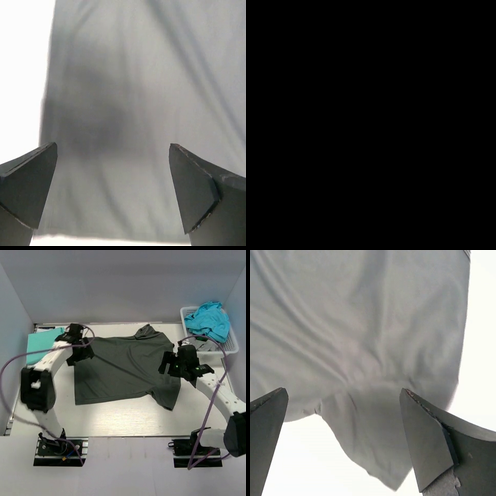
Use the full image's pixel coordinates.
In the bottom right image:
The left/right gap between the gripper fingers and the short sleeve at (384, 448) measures 2 in to the right.
